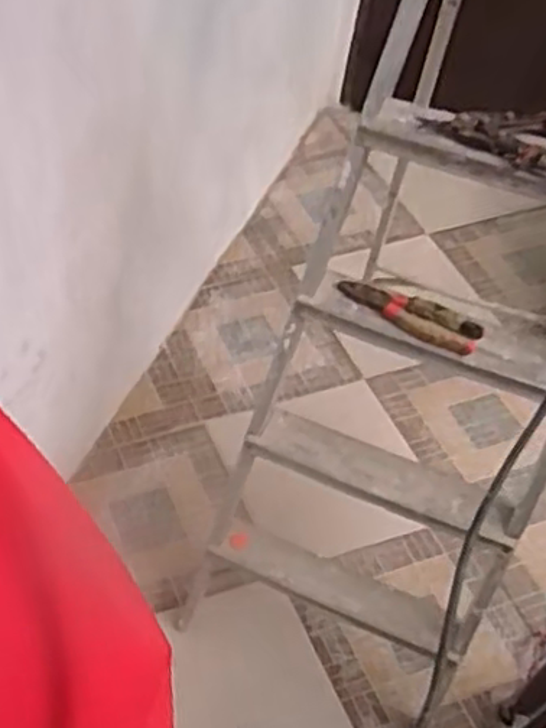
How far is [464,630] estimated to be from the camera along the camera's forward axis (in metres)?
1.39

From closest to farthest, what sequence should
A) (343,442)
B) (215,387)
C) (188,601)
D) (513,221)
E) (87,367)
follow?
(343,442) < (188,601) < (87,367) < (215,387) < (513,221)

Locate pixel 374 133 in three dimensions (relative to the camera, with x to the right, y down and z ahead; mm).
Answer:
(117, -273, 1091)

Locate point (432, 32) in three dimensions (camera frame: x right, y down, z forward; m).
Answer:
(0.235, -0.501, 1.418)

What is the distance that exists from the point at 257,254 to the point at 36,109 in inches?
50.38

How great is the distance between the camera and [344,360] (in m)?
2.18

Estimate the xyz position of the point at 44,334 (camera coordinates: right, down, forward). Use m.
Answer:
(-0.401, -0.050, 1.435)

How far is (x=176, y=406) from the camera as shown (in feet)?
6.57

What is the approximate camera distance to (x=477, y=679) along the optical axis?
1.60m

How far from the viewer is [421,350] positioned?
119.4 cm

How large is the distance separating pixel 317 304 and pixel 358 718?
0.78 meters

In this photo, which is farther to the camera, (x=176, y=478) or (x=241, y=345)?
(x=241, y=345)

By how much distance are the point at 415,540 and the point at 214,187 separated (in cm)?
113.1

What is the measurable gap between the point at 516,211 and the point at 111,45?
169.0 cm

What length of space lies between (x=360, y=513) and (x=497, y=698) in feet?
1.49

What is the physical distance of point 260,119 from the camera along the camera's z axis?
101.67 inches

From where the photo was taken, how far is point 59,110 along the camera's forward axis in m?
1.20

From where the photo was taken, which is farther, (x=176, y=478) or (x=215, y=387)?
(x=215, y=387)

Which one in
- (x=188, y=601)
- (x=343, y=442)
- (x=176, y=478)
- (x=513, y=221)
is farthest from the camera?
(x=513, y=221)

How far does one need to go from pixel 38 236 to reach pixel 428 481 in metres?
0.70

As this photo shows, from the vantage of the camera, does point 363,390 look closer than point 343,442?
No

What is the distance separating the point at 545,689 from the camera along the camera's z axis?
4.860ft

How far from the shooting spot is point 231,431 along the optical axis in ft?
6.43
